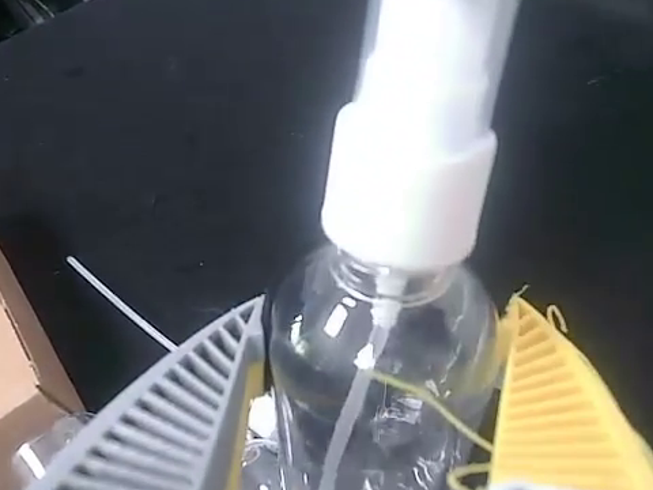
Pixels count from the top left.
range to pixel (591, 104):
0.369 m
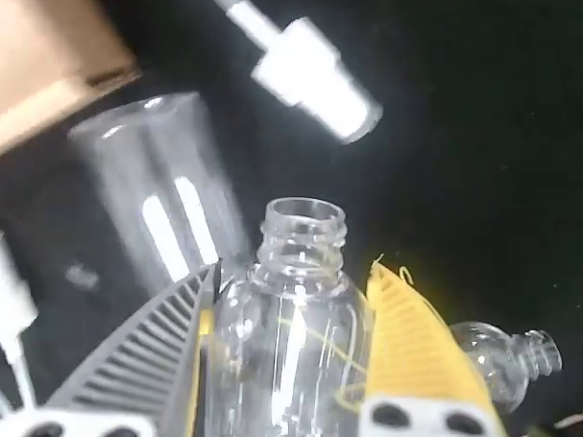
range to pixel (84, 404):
0.078 m
